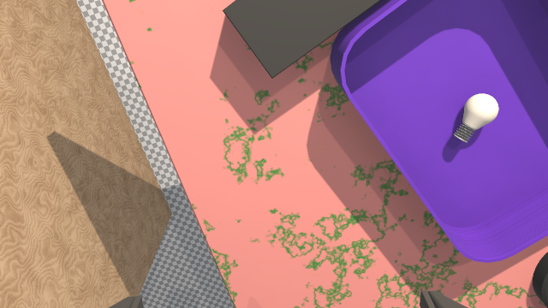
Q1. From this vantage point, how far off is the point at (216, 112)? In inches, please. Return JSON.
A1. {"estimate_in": 16.0}

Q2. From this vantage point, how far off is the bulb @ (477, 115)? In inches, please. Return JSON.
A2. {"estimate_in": 15.1}

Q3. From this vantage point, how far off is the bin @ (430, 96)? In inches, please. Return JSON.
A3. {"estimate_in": 15.8}

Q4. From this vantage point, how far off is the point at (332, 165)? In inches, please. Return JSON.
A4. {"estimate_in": 16.8}

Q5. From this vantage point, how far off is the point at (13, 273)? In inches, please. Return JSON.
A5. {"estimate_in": 26.2}

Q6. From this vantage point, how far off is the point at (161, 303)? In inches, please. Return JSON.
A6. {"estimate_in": 59.1}

